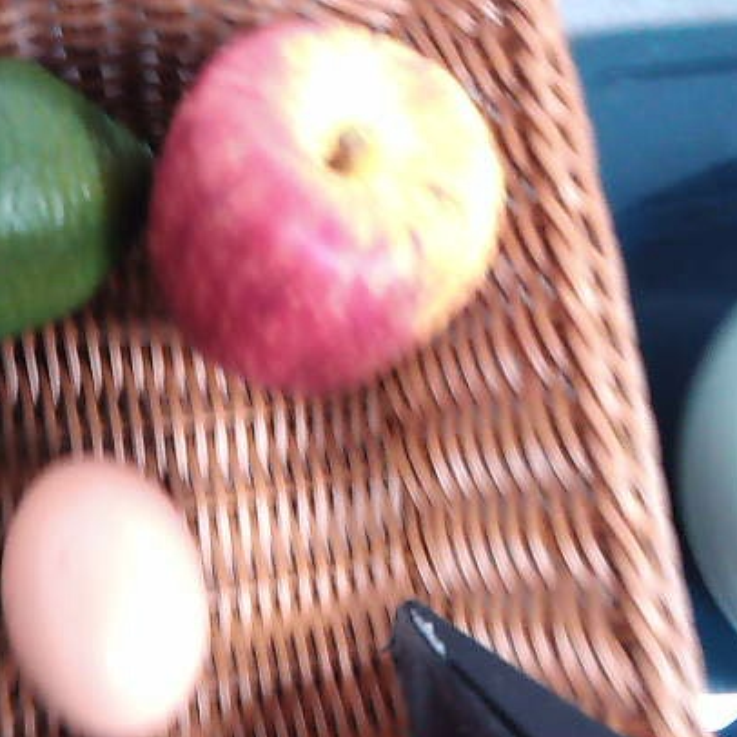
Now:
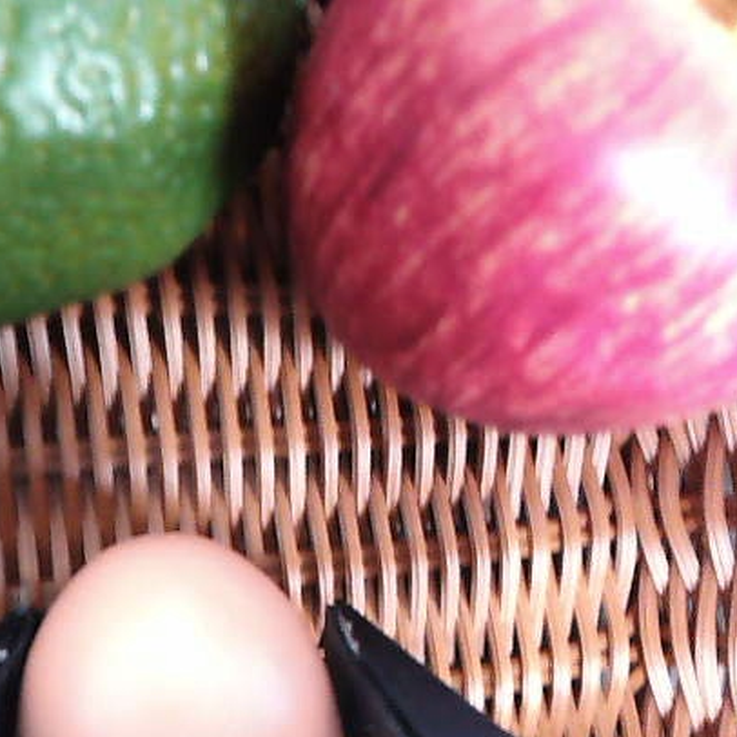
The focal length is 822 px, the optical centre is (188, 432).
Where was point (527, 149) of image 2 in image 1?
[239, 231]
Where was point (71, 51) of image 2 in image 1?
[19, 191]
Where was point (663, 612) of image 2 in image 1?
[419, 524]
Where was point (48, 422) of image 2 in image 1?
[17, 417]
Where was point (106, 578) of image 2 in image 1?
[54, 486]
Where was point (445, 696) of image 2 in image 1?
on the gripper
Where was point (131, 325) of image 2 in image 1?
[68, 352]
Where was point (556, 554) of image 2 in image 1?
[352, 489]
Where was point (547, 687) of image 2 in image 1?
[354, 577]
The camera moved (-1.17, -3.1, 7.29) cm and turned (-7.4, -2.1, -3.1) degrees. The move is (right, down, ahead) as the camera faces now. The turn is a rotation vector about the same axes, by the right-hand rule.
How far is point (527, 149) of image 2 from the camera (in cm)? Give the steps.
Match in image 1: (239, 231)
Lens distortion: small
With the camera's turn undone = (239, 231) rotated by (7.4, 2.1, 3.1) degrees = (286, 117)
Disparity in x = 286 - 527 = -241 px
Pixels from centre = 286 - 188 = 98 px
Depth = (focal length * move right - pixels from centre * move ahead) / disparity = (822 * (-1.17) - 98 * 7.29) / (-241) = (-961.74 - 714.42) / (-241) = -1676.16 / (-241) = 7.0 cm
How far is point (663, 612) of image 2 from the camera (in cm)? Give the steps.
Match in image 1: (419, 524)
Lens distortion: small
With the camera's turn undone = (419, 524) rotated by (7.4, 2.1, 3.1) degrees = (448, 431)
Disparity in x = 448 - 663 = -215 px
Pixels from centre = 448 - 188 = 260 px
Depth = (focal length * move right - pixels from centre * move ahead) / disparity = (822 * (-1.17) - 260 * 7.29) / (-215) = (-961.74 - 1895.4) / (-215) = -2857.14 / (-215) = 13.3 cm
